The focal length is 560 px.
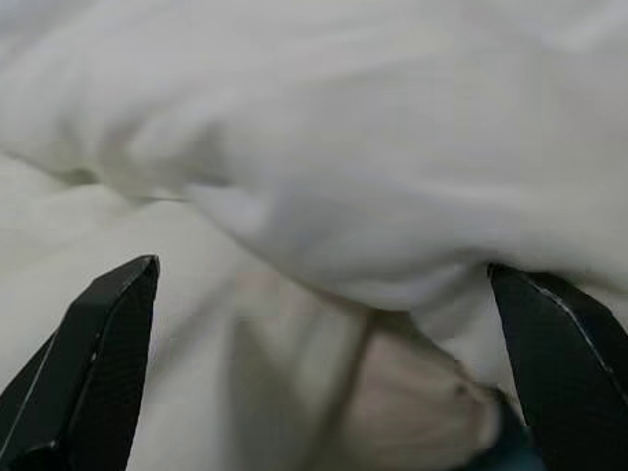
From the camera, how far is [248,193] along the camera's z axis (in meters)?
0.134

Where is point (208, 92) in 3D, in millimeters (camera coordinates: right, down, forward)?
(-25, -34, 130)

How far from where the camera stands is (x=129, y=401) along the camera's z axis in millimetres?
88

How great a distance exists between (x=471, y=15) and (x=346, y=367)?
0.094 m

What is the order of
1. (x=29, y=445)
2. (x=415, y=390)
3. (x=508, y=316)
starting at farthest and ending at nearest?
(x=415, y=390), (x=508, y=316), (x=29, y=445)

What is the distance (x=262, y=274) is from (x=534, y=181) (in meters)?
0.079

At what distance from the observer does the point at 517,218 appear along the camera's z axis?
0.335 feet

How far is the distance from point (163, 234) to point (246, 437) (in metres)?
0.058

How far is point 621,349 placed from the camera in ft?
0.266

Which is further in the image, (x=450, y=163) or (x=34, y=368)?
(x=450, y=163)

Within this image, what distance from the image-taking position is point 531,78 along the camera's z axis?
10.9 cm

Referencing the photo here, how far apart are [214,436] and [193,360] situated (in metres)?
0.019

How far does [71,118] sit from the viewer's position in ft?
0.504

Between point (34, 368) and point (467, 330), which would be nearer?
point (34, 368)

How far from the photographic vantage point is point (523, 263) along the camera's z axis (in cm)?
10.3

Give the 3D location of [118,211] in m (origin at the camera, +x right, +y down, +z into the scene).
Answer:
(-0.060, -0.007, 0.165)

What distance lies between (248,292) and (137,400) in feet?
0.207

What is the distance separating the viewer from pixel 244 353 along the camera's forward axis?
0.480 ft

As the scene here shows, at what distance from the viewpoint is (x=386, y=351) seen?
16.0 centimetres

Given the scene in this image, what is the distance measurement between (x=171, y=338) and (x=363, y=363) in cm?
5.4

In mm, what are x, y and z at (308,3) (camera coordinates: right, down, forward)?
(-1, -56, 130)

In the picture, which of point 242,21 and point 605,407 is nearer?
point 605,407

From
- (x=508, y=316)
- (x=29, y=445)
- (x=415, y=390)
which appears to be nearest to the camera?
(x=29, y=445)
